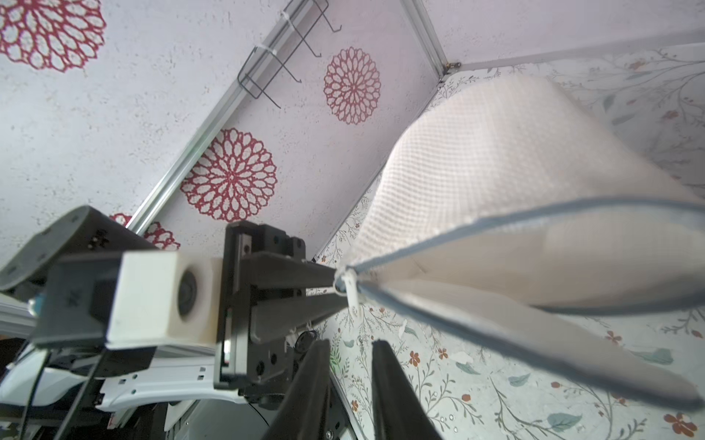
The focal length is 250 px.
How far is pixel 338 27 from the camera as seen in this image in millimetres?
582

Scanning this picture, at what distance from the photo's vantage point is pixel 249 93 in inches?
19.84

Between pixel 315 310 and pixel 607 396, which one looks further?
pixel 607 396

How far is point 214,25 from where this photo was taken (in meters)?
0.474

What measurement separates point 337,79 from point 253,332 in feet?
2.013

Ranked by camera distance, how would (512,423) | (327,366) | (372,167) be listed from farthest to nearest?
(372,167) > (512,423) > (327,366)

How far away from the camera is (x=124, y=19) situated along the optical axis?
0.416 metres

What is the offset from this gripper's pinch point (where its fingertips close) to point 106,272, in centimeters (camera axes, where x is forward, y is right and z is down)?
(0.1, -9.6, -3.0)

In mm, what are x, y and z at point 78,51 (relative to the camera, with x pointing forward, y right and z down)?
(404, -449, -252)

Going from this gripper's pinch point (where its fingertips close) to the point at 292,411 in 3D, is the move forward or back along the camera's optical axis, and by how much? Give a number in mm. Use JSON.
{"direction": "back", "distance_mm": 33}

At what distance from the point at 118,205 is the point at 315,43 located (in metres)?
0.531

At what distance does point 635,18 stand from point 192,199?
0.882 metres

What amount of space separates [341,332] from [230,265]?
1.277ft

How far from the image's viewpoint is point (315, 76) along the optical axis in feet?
1.953

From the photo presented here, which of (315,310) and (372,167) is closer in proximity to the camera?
(315,310)

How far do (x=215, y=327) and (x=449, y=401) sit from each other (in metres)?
0.327

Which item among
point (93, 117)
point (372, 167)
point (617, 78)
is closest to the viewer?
point (617, 78)

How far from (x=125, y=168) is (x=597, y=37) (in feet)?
3.019

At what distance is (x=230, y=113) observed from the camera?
0.511 m

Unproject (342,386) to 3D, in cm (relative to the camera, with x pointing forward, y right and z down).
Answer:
(44.4, -1.4, 28.9)

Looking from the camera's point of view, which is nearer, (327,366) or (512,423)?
(327,366)

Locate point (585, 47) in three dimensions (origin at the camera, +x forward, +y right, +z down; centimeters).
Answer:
(45.6, 44.0, -29.2)

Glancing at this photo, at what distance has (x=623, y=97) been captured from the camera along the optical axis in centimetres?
37.0

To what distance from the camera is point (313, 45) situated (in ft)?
1.862

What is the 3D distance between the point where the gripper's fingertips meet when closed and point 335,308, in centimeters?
6.8

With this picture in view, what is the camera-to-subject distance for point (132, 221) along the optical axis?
0.503 metres

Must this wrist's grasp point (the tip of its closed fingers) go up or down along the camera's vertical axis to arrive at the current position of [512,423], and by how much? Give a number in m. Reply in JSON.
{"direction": "down", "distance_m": 0.174}
